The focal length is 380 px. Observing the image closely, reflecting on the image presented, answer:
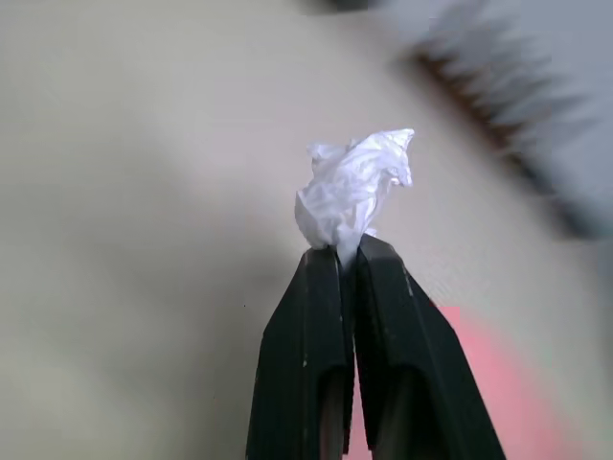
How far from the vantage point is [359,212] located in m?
0.086

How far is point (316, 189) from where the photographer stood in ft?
0.296

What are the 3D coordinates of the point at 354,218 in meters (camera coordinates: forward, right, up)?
(0.085, 0.012, 0.002)

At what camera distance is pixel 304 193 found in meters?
0.092

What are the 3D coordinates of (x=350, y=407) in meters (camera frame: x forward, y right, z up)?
(0.065, 0.008, -0.031)

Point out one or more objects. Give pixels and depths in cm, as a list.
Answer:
- small crumpled white wad (351,191): 8.8 cm

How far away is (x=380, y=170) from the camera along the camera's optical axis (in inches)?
3.75

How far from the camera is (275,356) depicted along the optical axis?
0.202 feet

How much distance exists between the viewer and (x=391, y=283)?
0.069m

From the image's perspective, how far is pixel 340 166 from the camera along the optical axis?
9.3cm

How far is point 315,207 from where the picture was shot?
3.40 inches
